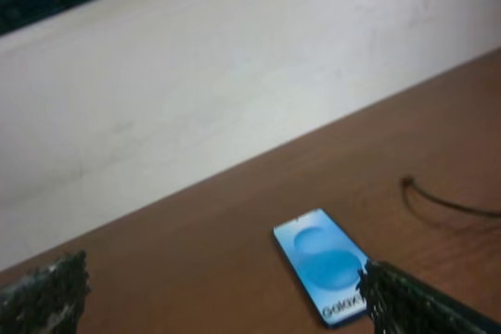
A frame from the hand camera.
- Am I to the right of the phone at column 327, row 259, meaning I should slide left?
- no
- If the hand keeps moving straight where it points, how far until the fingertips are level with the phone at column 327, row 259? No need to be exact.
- about 18 cm
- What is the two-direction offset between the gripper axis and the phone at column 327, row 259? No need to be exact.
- 11 cm to the right, 16 cm down
